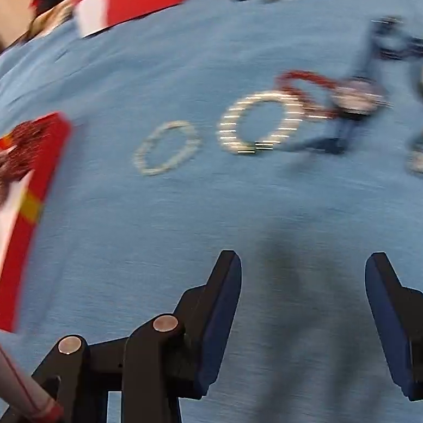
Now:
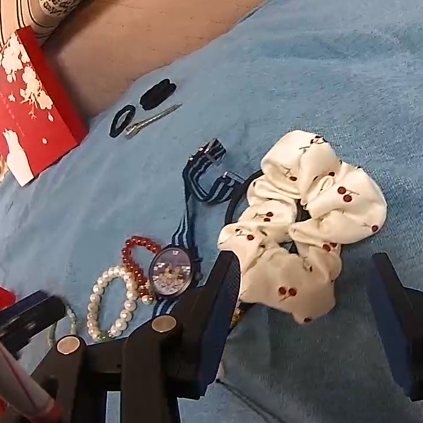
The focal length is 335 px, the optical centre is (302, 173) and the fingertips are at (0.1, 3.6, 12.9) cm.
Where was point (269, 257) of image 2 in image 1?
out of view
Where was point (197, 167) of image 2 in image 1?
[380, 30]
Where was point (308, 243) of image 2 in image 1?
out of view
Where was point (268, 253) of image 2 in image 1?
out of view
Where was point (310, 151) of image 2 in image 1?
out of view
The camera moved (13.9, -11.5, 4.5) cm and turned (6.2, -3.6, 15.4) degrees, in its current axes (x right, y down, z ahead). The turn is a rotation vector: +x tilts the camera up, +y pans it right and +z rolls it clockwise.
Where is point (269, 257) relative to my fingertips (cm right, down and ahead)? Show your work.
Same point in image 1: out of view, so can't triangulate
Depth by eye ~ 16.0 cm
Right of the camera = (x - centre x) * depth / focal length = (269 - 302) * 16.0 / 335 = -1.6 cm
Down from the camera = (y - centre y) * depth / focal length = (257 - 173) * 16.0 / 335 = 4.0 cm
Offset = (right, down, depth) - fingertips = (-1.6, 4.0, 16.0) - (0.1, 3.6, 12.9) = (-1.7, 0.4, 3.1) cm
Between the fingers? no
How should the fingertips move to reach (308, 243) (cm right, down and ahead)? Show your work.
Same point in image 1: out of view, so can't triangulate
Depth by eye ~ 15.9 cm
Right of the camera = (x - centre x) * depth / focal length = (308 - 302) * 15.9 / 335 = 0.3 cm
Down from the camera = (y - centre y) * depth / focal length = (243 - 173) * 15.9 / 335 = 3.3 cm
Offset = (right, down, depth) - fingertips = (0.3, 3.3, 15.9) - (0.1, 3.6, 12.9) = (0.2, -0.3, 3.0) cm
Between the fingers? no
